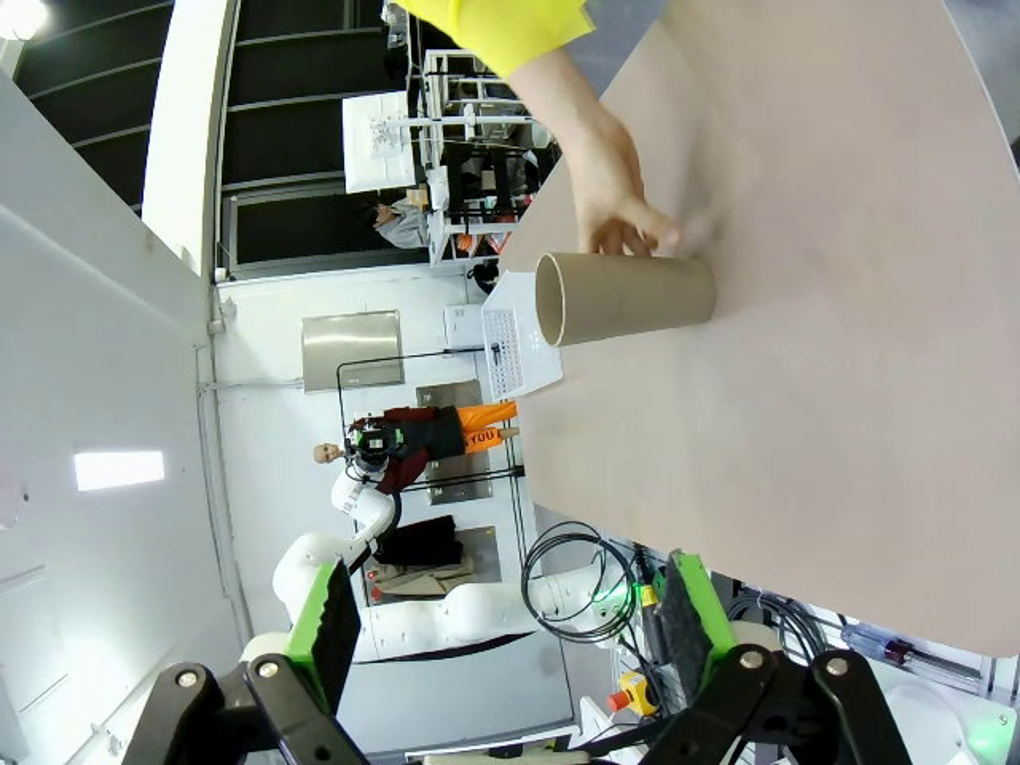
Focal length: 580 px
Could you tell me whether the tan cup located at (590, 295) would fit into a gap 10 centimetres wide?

Yes.

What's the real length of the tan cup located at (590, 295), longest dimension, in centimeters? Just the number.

17.2

